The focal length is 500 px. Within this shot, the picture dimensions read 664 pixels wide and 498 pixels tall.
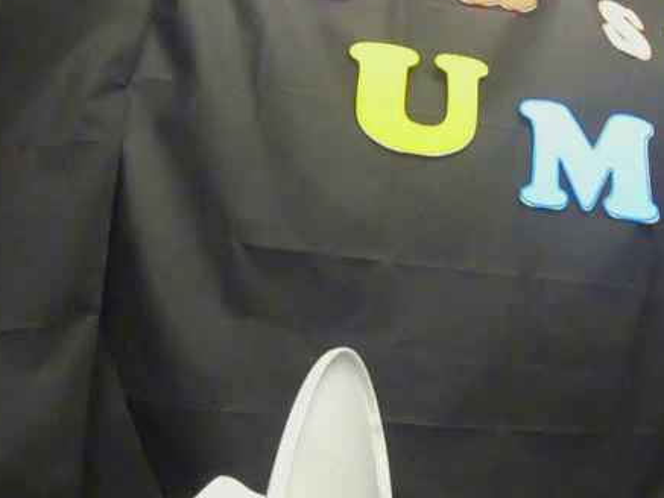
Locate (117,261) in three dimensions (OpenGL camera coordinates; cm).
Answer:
(-44.0, -2.0, -96.4)

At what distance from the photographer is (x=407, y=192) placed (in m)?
1.09

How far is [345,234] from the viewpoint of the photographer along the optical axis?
3.496ft

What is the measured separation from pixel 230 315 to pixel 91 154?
482mm

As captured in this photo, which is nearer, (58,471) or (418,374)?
(58,471)

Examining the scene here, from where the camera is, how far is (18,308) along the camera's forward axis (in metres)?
0.72

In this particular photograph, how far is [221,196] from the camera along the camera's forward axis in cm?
103.1

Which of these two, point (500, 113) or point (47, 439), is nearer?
point (47, 439)

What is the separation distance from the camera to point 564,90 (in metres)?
1.14

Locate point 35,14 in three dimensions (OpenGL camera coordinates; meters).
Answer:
(-0.529, 0.542, -0.723)

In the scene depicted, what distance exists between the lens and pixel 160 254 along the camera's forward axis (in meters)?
0.98

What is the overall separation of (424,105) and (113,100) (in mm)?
694

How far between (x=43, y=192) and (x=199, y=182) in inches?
13.43

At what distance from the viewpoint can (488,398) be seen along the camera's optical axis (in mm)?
1021

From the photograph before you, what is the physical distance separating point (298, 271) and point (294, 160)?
0.28m

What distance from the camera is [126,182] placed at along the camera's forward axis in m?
0.98

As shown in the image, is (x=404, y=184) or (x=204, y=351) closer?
(x=204, y=351)
